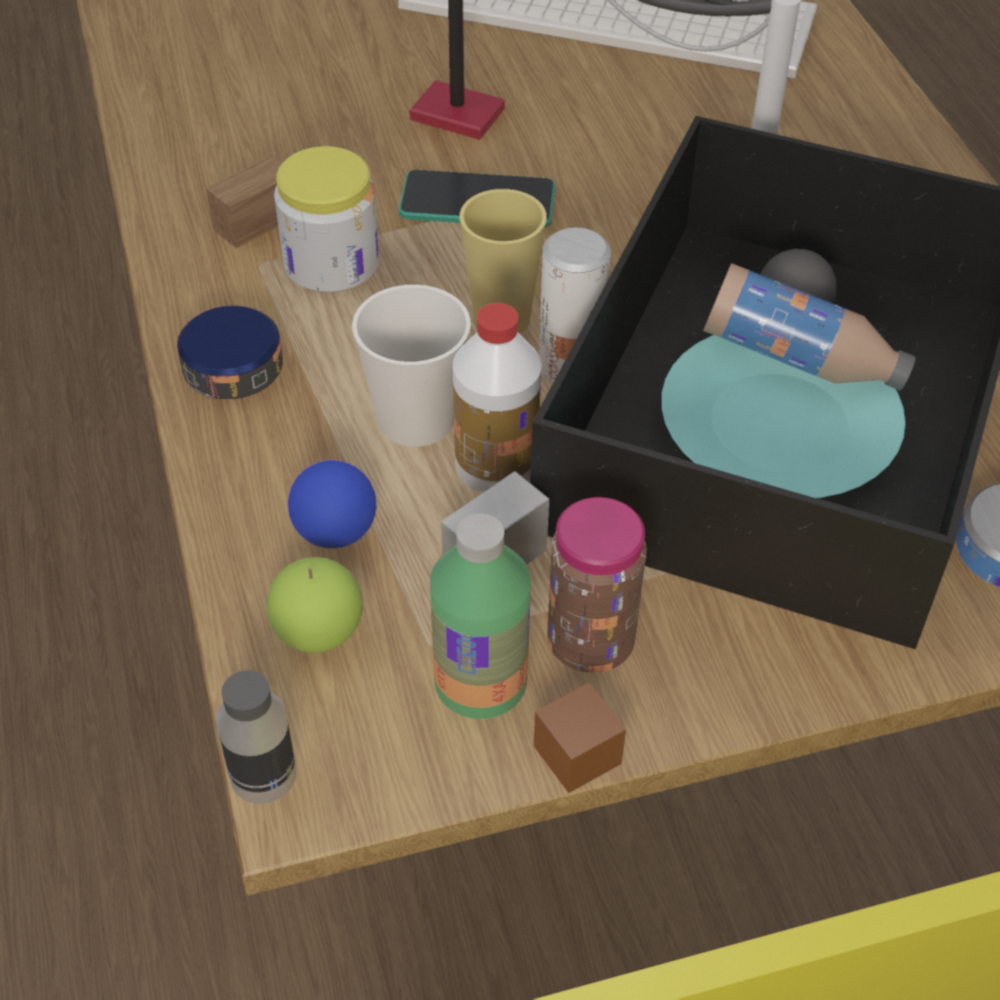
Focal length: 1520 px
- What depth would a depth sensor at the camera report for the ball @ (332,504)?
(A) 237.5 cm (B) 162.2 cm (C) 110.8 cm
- C
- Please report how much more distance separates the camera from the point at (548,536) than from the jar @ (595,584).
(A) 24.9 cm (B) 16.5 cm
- B
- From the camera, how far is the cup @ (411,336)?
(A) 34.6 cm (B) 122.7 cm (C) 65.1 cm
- B
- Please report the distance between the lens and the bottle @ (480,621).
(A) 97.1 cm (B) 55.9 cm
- A
